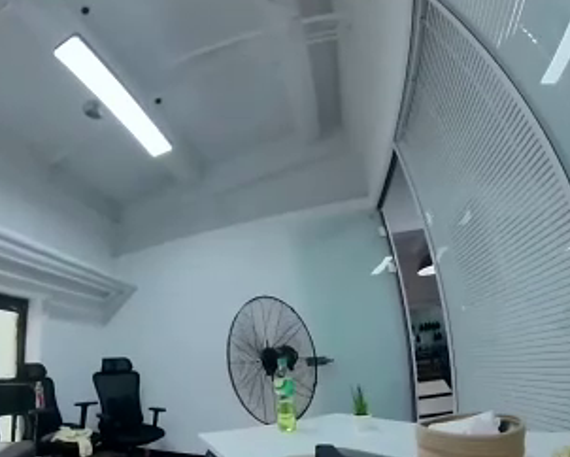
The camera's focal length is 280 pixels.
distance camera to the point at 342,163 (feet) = 10.9
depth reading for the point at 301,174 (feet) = 10.9
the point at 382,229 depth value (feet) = 9.5
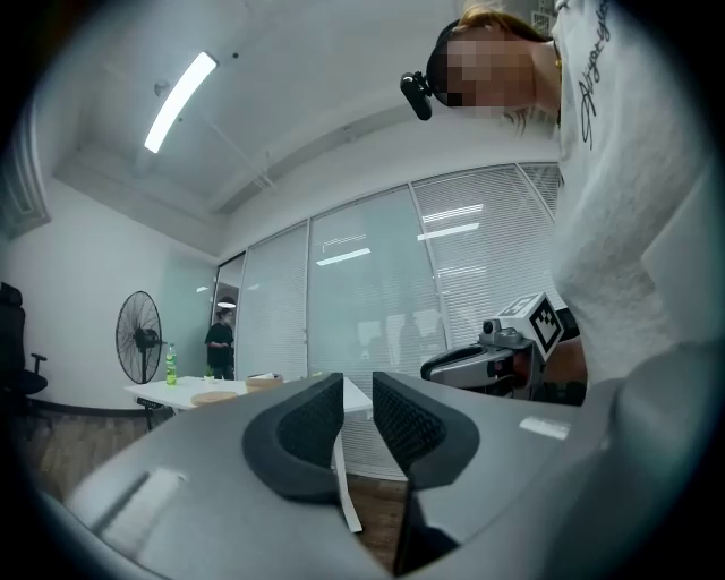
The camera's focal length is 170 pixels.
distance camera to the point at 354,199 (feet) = 5.2
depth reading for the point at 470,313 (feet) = 3.3
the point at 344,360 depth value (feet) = 4.0
